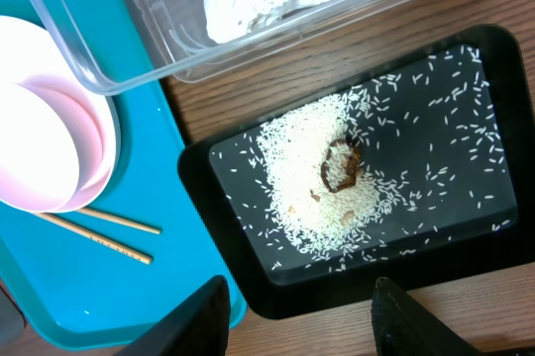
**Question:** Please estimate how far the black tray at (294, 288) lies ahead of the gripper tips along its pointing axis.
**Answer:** 186 mm

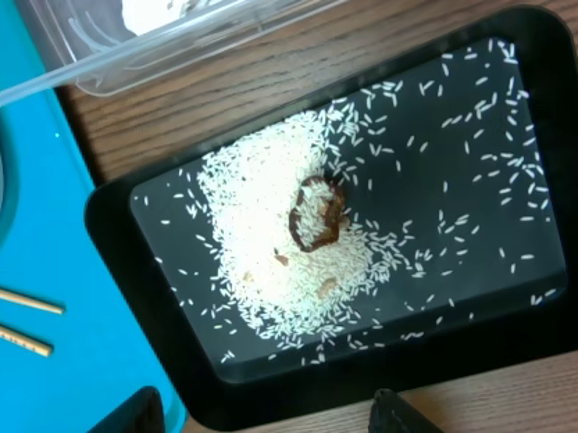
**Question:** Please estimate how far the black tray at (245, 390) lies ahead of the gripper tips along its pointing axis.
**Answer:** 190 mm

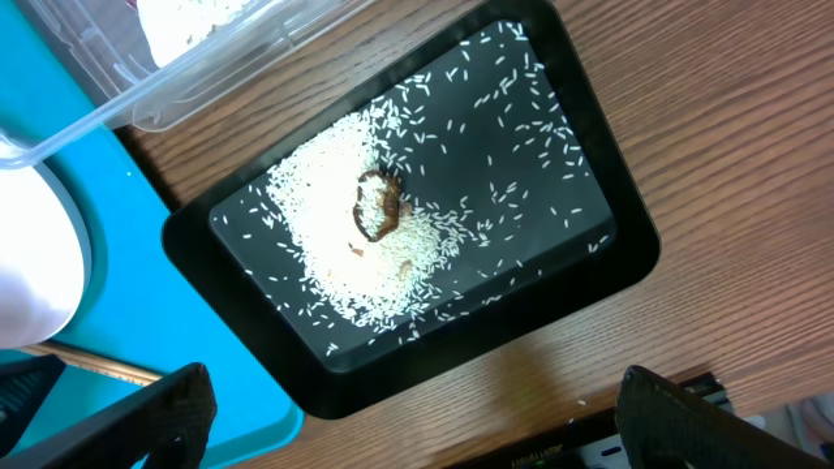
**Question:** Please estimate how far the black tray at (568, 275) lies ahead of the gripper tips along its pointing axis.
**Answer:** 188 mm

